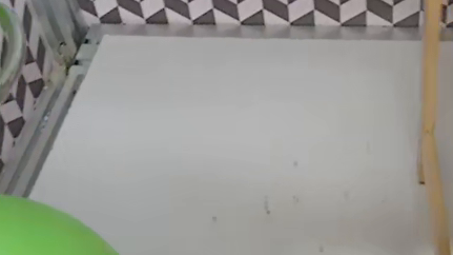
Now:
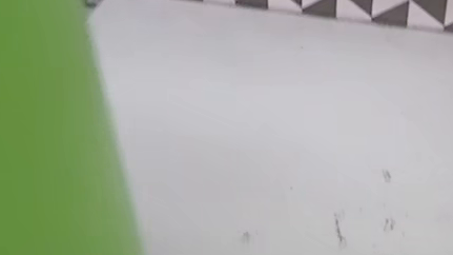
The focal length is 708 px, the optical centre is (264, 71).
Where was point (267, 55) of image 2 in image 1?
[216, 74]
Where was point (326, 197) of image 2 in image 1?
[260, 185]
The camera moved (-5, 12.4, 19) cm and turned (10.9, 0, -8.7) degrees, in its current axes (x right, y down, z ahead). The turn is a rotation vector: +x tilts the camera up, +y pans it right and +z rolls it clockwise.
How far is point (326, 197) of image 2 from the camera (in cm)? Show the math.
Same point in image 1: (260, 185)
Lens distortion: small, but non-square pixels can throw off triangulation
Depth ≈ 31.3 cm
